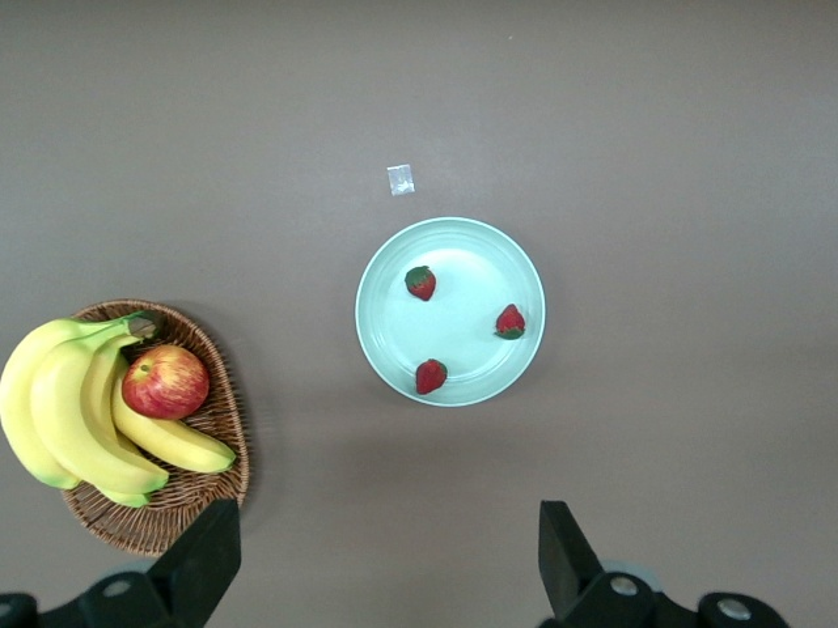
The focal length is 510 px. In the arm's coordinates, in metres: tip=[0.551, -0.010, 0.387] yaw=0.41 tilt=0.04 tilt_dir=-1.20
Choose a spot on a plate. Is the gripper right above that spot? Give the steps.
Plate: at (392, 343)
Spot straight below the gripper: (414, 333)
Gap right in the image ≈ -0.024 m
Gap up in the image ≈ -0.010 m
Image right, in the arm's axes = (cos(yaw), sin(yaw)) = (cos(0.41), sin(0.41)) = (0.917, 0.399)
Image up, in the arm's axes = (-sin(yaw), cos(yaw)) = (-0.399, 0.917)
Move = gap right × image right + gap up × image up = -0.024 × (0.917, 0.399) + (-0.010) × (-0.399, 0.917) = (-0.018, -0.019) m
Target = tip + move = (0.551, -0.010) + (-0.018, -0.019) = (0.533, -0.029) m
Distance to move = √((-0.018)² + (-0.019)²) = 0.026 m
Lined up (within 0.02 m)? 0.026 ≥ 0.02, so no
